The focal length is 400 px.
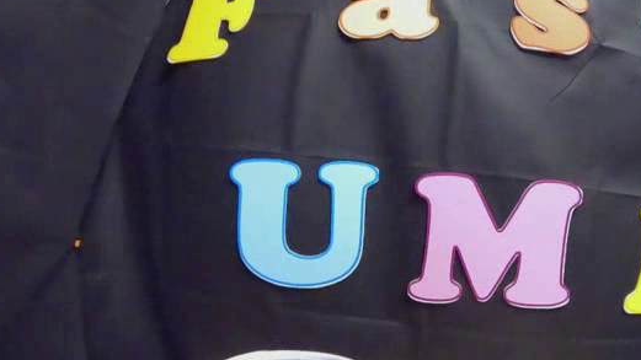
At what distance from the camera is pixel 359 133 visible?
2.319 feet

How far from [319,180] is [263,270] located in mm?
220

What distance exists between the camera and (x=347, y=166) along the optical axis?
27.69 inches

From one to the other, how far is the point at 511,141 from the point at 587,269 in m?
0.300

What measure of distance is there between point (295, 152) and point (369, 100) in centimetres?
17.5

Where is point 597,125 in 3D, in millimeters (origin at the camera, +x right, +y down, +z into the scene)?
(501, -130, 592)

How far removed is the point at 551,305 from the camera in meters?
0.567

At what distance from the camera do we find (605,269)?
55.0 cm

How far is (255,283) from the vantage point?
2.382ft

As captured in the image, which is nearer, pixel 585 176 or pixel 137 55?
pixel 585 176

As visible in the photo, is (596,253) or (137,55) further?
(137,55)

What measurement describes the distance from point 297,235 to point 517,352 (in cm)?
47.4

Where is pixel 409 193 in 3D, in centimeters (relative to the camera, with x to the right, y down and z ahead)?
(15.4, 2.6, 67.2)

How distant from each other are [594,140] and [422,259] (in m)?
0.410

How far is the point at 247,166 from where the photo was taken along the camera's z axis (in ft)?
2.496

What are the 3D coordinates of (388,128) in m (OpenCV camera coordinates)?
(0.119, -0.107, 0.695)

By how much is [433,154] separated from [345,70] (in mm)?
252

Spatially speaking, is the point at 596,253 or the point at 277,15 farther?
the point at 277,15

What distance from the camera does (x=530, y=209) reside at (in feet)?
1.986

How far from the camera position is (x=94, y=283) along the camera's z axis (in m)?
0.769

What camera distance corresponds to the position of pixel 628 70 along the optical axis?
1.911 ft
